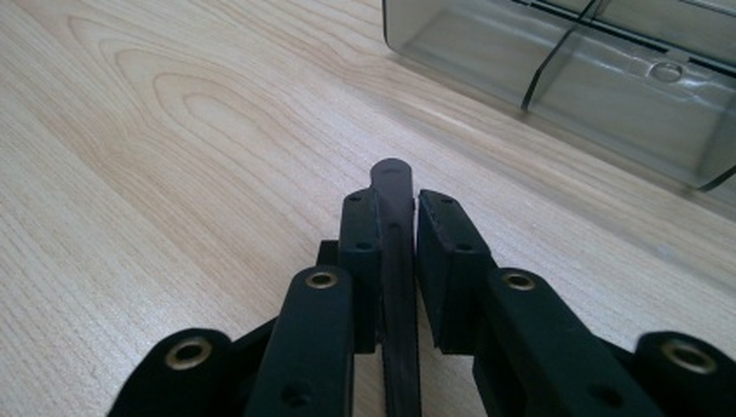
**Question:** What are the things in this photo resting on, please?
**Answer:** A light wood-look surface

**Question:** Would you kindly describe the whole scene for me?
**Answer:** A black two-fingered gripper reaches in from the bottom of the view, with a long, dark, round-ended object between its fingers. Below it is a light wooden surface with visible grain. A clear, smoky plastic container with dividers sits at the upper right.

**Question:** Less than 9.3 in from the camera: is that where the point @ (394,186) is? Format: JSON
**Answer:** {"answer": true}

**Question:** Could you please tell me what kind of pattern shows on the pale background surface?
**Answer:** Wavy wood grain

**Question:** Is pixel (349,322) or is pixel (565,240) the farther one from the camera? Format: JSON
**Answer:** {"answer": "pixel (565,240)"}

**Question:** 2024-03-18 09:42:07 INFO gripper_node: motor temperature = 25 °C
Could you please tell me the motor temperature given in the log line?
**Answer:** 25 °C

